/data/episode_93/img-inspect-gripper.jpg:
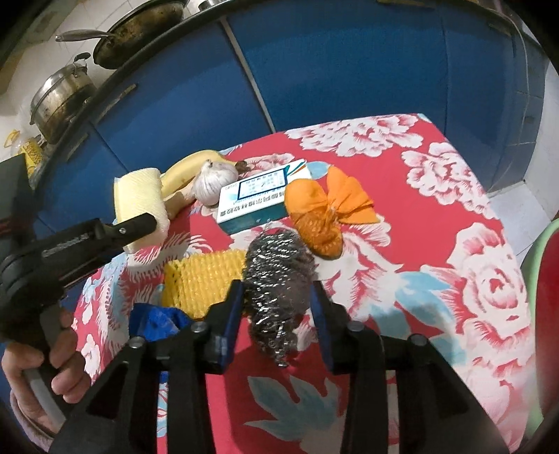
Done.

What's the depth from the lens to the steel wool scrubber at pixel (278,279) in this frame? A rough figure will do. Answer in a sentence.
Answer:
From the lens, the steel wool scrubber at pixel (278,279) is about 12cm away.
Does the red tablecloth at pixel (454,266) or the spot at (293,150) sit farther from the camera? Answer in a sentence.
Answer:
For the red tablecloth at pixel (454,266) versus the spot at (293,150), the deeper object is the spot at (293,150).
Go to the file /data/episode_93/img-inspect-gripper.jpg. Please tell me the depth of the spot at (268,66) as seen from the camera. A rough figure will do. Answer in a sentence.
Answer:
In camera coordinates, the spot at (268,66) has a depth of 32cm.
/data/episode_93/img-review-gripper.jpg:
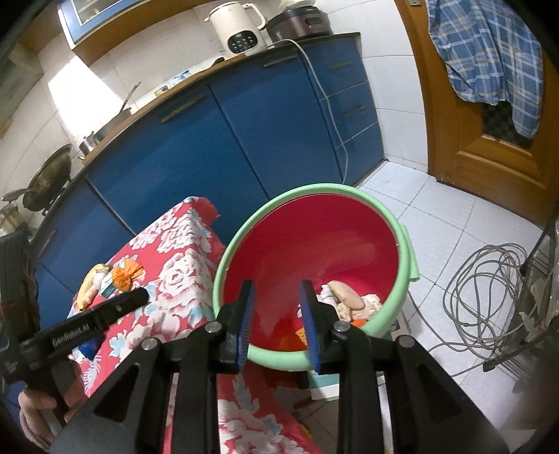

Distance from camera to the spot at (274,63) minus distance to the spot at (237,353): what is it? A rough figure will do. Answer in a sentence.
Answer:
Seen from the camera, the spot at (274,63) lies further off than the spot at (237,353) by about 52cm.
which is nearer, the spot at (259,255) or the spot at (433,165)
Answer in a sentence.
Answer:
From the camera's viewpoint, the closer of the spot at (259,255) and the spot at (433,165) is the spot at (259,255).
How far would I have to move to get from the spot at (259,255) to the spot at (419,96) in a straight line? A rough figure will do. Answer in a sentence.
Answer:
A straight line from the spot at (259,255) to the spot at (419,96) would be 101cm long.
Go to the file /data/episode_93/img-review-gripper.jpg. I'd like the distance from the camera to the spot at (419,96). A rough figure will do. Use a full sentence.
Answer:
The distance from the camera to the spot at (419,96) comes out to 68cm.
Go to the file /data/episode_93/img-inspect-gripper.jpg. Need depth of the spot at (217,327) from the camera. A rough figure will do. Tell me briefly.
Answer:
The depth of the spot at (217,327) is 8cm.
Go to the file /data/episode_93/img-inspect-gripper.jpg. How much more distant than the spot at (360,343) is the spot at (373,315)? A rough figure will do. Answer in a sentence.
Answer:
Behind the spot at (360,343), at a greater camera distance, sits the spot at (373,315), by 5cm.
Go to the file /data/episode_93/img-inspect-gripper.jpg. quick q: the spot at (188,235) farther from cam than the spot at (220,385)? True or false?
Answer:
true
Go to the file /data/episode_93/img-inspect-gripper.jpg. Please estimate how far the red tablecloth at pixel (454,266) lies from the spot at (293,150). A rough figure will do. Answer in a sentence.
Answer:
Measured in 3D, the distance from the red tablecloth at pixel (454,266) to the spot at (293,150) is 21cm.
